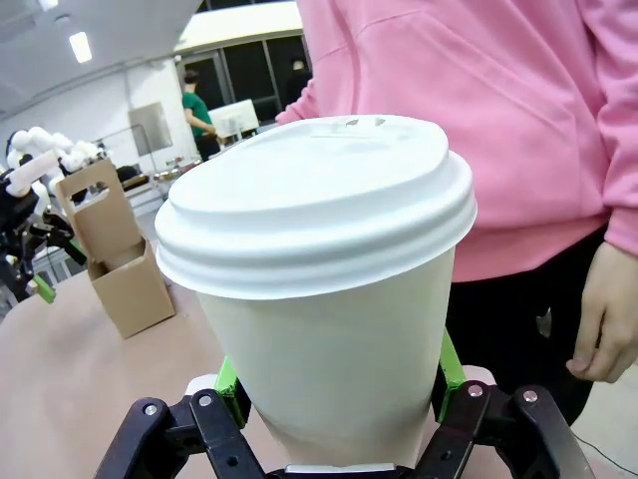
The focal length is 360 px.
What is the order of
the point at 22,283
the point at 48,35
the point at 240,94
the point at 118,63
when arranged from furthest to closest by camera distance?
1. the point at 240,94
2. the point at 118,63
3. the point at 48,35
4. the point at 22,283

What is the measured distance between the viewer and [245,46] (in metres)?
5.713

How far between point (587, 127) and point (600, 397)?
1271 mm

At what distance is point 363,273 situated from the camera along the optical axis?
6.3 centimetres

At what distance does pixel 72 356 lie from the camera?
406 millimetres

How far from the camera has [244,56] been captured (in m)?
5.757

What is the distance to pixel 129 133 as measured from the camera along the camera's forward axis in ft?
17.218

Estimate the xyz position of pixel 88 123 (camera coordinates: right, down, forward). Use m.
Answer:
(-3.784, -2.025, 4.865)

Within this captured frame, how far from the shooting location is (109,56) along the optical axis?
4122mm

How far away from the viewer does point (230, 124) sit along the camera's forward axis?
15.666ft

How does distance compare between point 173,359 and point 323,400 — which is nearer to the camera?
point 323,400

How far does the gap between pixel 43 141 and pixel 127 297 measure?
193.7cm

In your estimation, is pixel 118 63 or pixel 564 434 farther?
pixel 118 63

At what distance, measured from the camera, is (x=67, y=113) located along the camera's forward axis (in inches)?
182.79

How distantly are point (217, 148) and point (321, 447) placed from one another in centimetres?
457.9

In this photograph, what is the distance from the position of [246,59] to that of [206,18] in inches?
42.19

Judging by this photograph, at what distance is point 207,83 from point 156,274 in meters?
6.147

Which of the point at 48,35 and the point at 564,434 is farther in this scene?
the point at 48,35

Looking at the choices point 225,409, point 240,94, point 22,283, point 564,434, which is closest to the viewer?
point 564,434

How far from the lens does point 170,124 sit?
5567 mm

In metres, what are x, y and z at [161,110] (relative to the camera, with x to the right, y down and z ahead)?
(-2.637, -2.292, 5.417)

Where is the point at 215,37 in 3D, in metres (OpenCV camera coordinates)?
(-1.731, -3.508, 5.221)

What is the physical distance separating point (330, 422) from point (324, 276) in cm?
5.3
